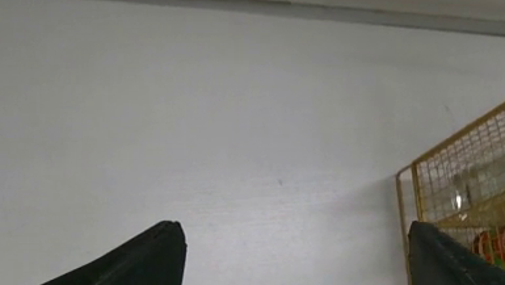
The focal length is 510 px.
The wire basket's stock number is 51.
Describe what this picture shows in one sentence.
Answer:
A plain whitish-grey surface fills most of the view, with a gold-brown wire basket holding a few items at the right edge and two dark gripper fingers at the bottom.
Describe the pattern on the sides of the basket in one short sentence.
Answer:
The sides have a grid pattern made of thin gold-brown wires.
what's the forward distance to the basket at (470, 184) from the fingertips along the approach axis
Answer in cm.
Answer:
Approx. 26.2 cm.
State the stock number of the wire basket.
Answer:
Stock number 51
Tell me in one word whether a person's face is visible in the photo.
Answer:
No
